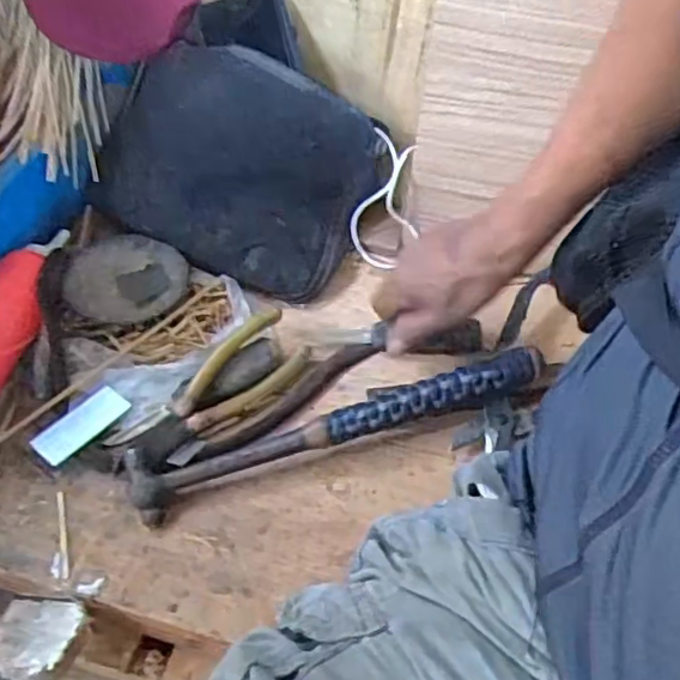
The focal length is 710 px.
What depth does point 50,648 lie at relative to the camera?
47.5 cm

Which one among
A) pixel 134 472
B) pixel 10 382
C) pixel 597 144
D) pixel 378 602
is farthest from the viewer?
pixel 10 382

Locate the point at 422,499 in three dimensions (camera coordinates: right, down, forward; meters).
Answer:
(0.059, 0.114, 0.506)

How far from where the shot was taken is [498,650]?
0.32 meters

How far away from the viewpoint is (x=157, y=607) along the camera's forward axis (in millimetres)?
463

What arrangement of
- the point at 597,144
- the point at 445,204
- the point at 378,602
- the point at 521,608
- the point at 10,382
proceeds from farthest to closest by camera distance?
the point at 445,204
the point at 10,382
the point at 597,144
the point at 378,602
the point at 521,608

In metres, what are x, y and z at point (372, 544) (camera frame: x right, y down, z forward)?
(0.019, 0.119, 0.413)

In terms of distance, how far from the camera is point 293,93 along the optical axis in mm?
575

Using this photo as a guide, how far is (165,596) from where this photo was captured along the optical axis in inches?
18.38

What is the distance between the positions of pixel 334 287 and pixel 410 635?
349 millimetres

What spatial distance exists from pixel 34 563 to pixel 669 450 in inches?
16.04

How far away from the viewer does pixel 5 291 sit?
1.854 ft

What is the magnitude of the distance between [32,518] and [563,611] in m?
0.36

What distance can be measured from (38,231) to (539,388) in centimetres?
43.2

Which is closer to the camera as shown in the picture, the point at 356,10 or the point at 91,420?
the point at 91,420

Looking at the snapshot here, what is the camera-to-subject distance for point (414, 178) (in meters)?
0.62

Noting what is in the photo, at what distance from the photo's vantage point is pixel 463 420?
0.54m

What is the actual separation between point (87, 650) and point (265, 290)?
0.30m

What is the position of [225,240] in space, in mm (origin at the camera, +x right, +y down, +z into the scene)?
(-97, -85, 608)

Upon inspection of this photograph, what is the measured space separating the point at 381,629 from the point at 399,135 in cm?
44.7

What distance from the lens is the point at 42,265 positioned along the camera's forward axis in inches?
22.82

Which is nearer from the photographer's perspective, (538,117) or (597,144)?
(597,144)
